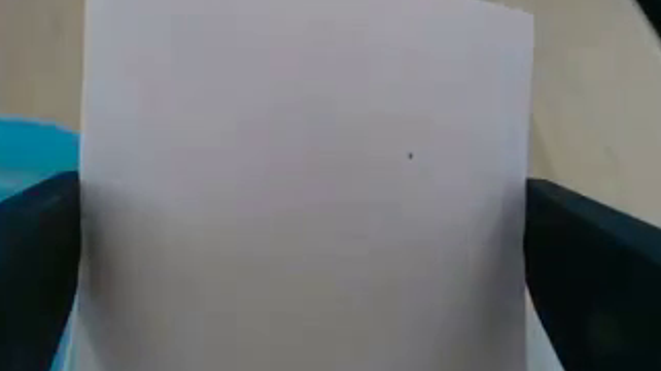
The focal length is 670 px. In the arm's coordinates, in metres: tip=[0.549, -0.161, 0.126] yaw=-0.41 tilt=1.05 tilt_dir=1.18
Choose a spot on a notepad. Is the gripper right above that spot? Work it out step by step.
Notepad: pixel (299, 324)
Going straight down, the gripper lands at: (304, 211)
Error right in the image ~ -0.002 m
Error up in the image ~ -0.021 m
Image right, in the arm's axes = (cos(yaw), sin(yaw)) = (cos(-0.41), sin(-0.41)) = (0.917, -0.399)
Image up, in the arm's axes = (-sin(yaw), cos(yaw)) = (0.399, 0.917)
Move = error right * image right + error up * image up = -0.002 * (0.917, -0.399) + (-0.021) * (0.399, 0.917) = (-0.010, -0.018) m
Goal = tip + move = (0.549, -0.161) + (-0.010, -0.018) = (0.539, -0.179) m
Length of the move = sqrt((-0.010)**2 + (-0.018)**2) = 0.021 m
Lined up (within 0.02 m)? 0.021 >= 0.02, so no
